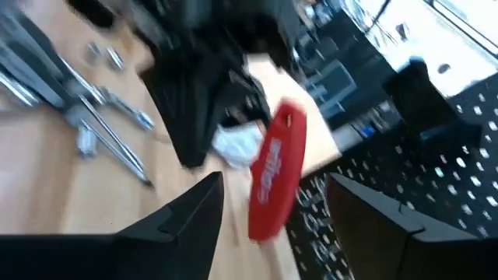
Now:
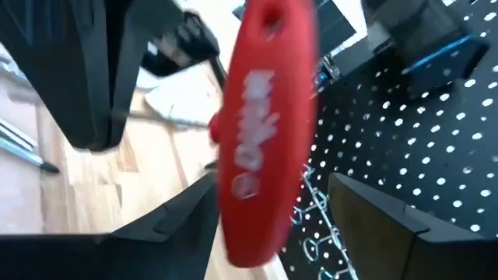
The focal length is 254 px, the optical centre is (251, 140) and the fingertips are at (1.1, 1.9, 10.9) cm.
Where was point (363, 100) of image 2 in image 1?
[388, 158]
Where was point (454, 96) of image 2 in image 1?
[468, 161]
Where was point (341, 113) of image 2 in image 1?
[368, 166]
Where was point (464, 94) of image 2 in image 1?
[478, 160]
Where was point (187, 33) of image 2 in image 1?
[251, 102]
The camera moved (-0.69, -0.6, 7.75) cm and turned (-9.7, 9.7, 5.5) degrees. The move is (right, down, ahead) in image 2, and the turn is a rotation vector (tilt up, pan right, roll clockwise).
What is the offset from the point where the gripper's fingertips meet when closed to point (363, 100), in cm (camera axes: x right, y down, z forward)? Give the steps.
Same point in image 1: (388, 158)
Lens distortion: small
Corrected for the turn = (388, 158) rotated by (9.7, -9.7, -5.5) degrees = (336, 105)
Shift in x = 336 − 363 = -27 px
Pixels from centre = 336 − 251 = 85 px
Depth = (focal length × move right − pixels from centre × move ahead) ÷ shift = (254 × (-0.69) − 85 × 7.75) ÷ (-27) = (-175.26 − 658.75) ÷ (-27) = -834.01 ÷ (-27) = 30.9 cm
Right of the camera = (x − centre x) × depth ÷ focal length = (363 − 251) × 30.9 ÷ 254 = 13.6 cm
Down from the camera = (y − centre y) × depth ÷ focal length = (100 − 140) × 30.9 ÷ 254 = -4.9 cm
Offset = (right, down, depth) − fingertips = (13.6, -4.9, 30.9) − (1.1, 1.9, 10.9) = (12.5, -6.8, 20.0) cm
Between the fingers? no
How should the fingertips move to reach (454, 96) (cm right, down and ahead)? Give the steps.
Same point in image 1: (468, 161)
Lens distortion: small
Corrected for the turn = (468, 161) rotated by (9.7, -9.7, -5.5) degrees = (403, 101)
Shift in x = 403 − 454 = -51 px
Pixels from centre = 403 − 251 = 152 px
Depth = (focal length × move right − pixels from centre × move ahead) ÷ shift = (254 × (-0.69) − 152 × 7.75) ÷ (-51) = (-175.26 − 1178) ÷ (-51) = -1353.26 ÷ (-51) = 26.5 cm
Right of the camera ≈ 21.5 cm
Down from the camera ≈ -4.8 cm
Offset = (right, down, depth) − fingertips = (21.5, -4.8, 26.5) − (1.1, 1.9, 10.9) = (20.4, -6.7, 15.6) cm
Between the fingers? no
